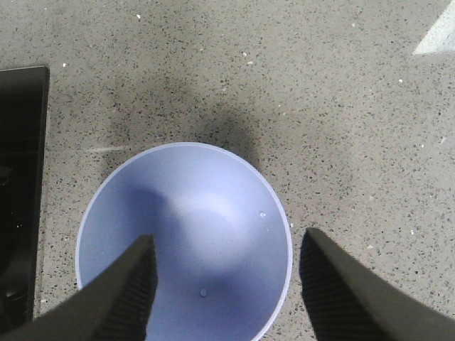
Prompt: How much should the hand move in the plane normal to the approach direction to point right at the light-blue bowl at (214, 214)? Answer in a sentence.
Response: The gripper should go 0.012 m to the left and 0.075 m down.

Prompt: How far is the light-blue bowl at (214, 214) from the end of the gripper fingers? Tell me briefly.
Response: Distance from the fingertips to the light-blue bowl: 0.181 m.

